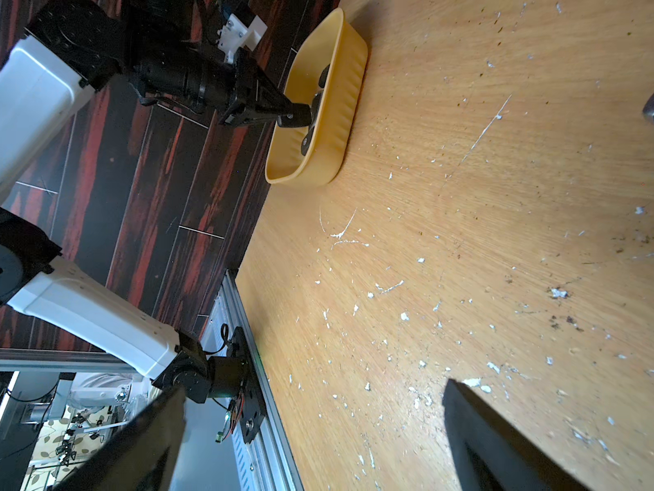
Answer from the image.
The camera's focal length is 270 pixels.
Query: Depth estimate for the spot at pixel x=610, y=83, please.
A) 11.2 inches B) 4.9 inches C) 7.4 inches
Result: C)
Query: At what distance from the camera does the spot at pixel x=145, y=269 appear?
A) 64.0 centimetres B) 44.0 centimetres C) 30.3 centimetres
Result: A)
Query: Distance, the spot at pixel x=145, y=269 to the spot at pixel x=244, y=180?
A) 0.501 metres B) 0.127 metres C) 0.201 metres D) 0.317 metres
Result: D)
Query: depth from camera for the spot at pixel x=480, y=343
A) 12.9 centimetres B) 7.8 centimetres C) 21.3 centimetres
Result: C)
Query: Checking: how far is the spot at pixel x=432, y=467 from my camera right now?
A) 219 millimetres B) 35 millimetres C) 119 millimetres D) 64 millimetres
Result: A)
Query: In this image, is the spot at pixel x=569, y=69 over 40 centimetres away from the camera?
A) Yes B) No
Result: B)
